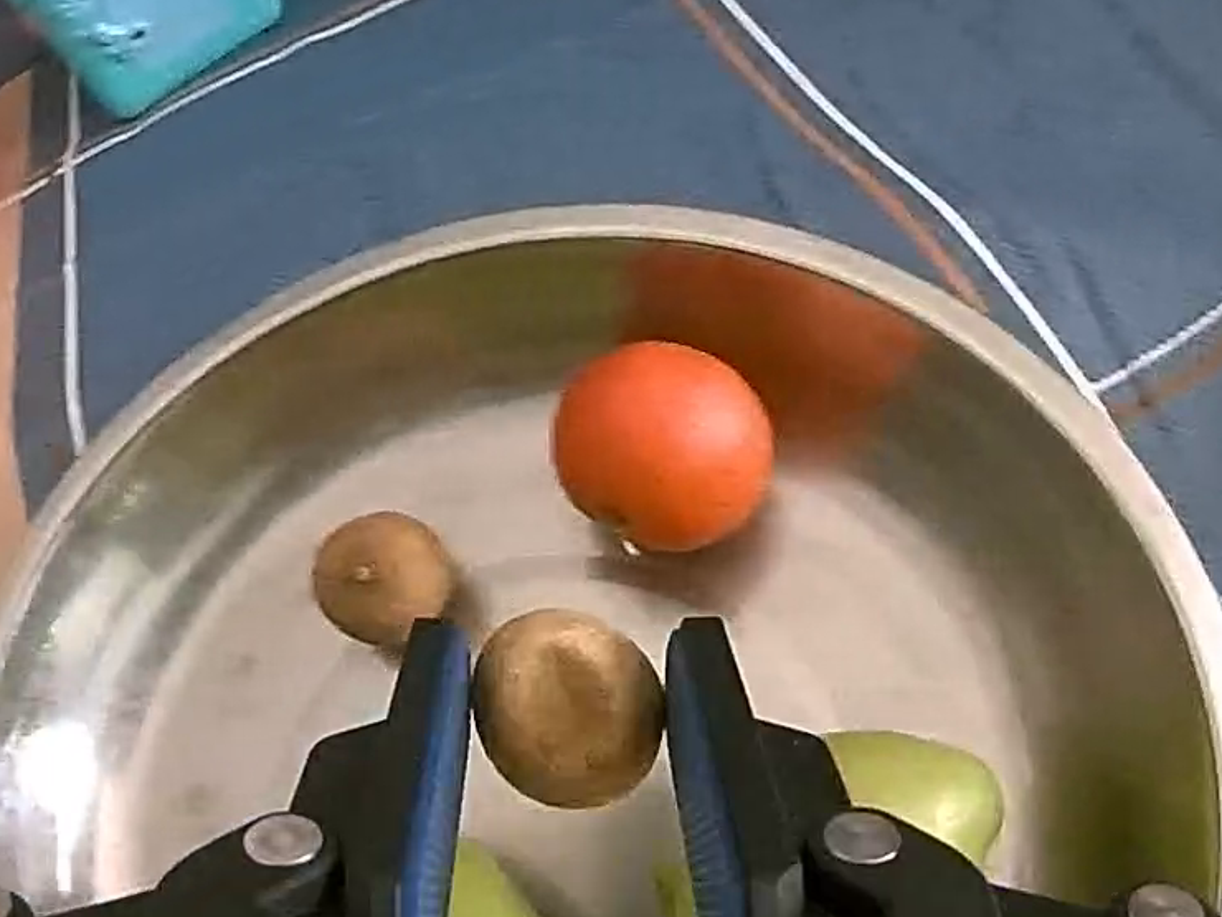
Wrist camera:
**Is the silver tray at <958, 562> closer to the image's left edge than to its right edge?**
no

**If y increases upward from the bottom of the image, is the y of the orange at <656, 435> minus the y of the brown kiwi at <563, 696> negative or positive?**
positive

**Which side of centre would the silver tray at <958, 562> appear on in a copy of this photo wrongly mirrored left-to-right once, left or right?**
left

**A scanner reads this picture one horizontal line at a time, beginning with the bottom line. Which of the brown kiwi or the orange at <656, 435> does it reach first?**
the brown kiwi

